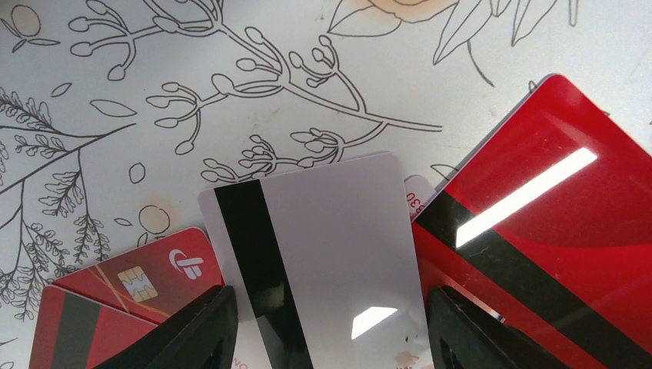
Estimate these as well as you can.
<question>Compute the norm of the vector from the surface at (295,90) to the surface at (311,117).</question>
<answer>0.3 inches.</answer>
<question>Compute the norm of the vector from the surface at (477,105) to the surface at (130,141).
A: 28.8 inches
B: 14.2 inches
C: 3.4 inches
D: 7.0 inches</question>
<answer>C</answer>
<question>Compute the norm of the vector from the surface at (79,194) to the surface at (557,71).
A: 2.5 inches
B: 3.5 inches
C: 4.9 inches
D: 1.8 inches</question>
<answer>C</answer>
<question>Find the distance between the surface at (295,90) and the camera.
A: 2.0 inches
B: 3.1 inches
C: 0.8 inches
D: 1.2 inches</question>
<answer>B</answer>
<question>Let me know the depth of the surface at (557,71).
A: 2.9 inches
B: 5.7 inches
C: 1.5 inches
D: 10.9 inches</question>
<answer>A</answer>
